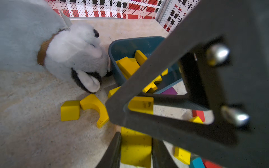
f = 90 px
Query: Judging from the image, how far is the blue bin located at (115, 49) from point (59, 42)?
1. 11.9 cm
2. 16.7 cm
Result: 1
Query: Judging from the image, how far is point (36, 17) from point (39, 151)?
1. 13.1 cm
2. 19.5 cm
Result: 2
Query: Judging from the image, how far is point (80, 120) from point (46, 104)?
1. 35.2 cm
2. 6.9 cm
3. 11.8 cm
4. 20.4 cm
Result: 2
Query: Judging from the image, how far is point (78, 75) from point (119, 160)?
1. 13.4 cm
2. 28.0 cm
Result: 1
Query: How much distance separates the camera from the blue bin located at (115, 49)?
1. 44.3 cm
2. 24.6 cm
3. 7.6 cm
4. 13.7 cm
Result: 2
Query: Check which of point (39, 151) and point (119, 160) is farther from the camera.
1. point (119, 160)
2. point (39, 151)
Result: 2
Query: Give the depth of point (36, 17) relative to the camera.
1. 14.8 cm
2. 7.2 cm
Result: 1
